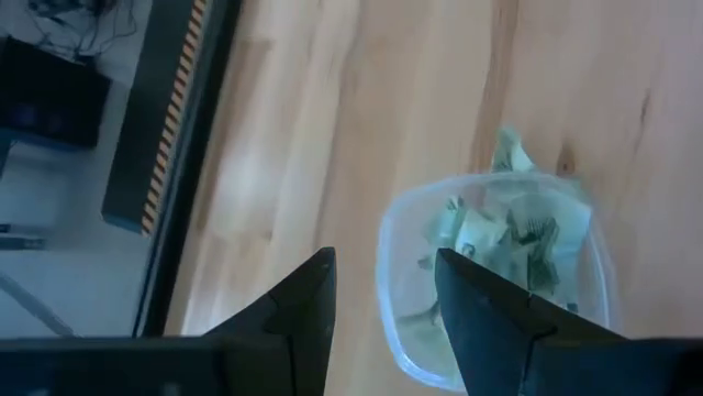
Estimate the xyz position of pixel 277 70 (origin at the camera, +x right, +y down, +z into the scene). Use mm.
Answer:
(-62, -105, 286)

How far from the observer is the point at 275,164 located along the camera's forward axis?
27.2 centimetres

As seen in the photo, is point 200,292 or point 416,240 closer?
point 416,240

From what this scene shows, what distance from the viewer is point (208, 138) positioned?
0.311m

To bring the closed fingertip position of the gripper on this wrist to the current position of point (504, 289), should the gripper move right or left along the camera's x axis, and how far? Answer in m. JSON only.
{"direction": "right", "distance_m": 0.022}

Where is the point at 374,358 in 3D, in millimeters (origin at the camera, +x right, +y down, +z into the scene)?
(11, 93, 210)

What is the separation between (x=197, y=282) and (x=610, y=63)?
314 mm

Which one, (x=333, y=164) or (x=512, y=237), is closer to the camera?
(x=512, y=237)

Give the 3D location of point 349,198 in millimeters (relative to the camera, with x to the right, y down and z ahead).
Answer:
(-3, -2, 235)

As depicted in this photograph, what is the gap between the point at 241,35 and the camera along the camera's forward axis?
0.314 m

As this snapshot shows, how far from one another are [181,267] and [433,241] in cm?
24.4

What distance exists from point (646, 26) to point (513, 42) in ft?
0.194

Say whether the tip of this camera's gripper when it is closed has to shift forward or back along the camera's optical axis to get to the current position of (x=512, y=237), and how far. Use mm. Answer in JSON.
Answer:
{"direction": "forward", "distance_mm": 30}

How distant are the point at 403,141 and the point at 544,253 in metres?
0.112

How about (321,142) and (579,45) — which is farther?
(321,142)

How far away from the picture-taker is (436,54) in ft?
0.723

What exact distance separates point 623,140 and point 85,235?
97.26 inches

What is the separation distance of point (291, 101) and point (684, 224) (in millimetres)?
242

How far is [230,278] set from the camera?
10.89 inches

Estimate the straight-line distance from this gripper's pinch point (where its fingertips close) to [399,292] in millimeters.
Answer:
47

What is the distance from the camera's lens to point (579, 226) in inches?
4.96

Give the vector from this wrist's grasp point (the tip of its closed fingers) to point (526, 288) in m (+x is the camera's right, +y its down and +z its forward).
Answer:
(0.059, 0.016, 0.032)

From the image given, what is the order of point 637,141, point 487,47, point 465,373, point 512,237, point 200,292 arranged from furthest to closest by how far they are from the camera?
point 200,292, point 487,47, point 637,141, point 512,237, point 465,373

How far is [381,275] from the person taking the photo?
0.159 m

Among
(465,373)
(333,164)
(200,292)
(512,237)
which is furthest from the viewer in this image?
(200,292)

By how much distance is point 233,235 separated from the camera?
28.2 centimetres

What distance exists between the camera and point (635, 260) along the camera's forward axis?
6.21 inches
